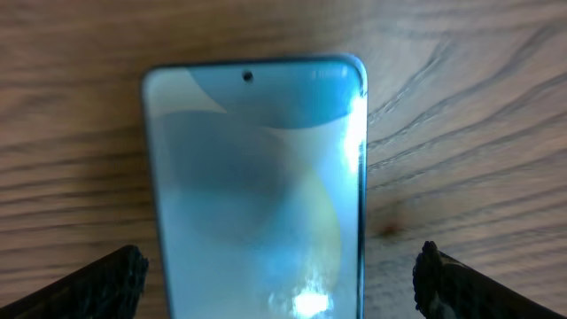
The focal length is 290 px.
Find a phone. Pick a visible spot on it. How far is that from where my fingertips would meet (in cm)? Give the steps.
Where the fingertips would meet: pixel (281, 262), depth ≈ 9.5 cm
Phone: pixel (257, 122), depth ≈ 9.1 cm
Ahead = object depth - fingertip depth = 9.1 - 9.5 = -0.4 cm
Right of the fingertips ≈ -0.7 cm
Down from the fingertips ≈ -4.5 cm
Total distance = √(ahead² + right² + down²) = √((-0.4)² + (-0.7)² + (-4.5)²) = 4.6 cm
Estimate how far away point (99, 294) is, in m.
0.075
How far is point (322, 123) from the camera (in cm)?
9.0
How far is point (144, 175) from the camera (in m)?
0.112
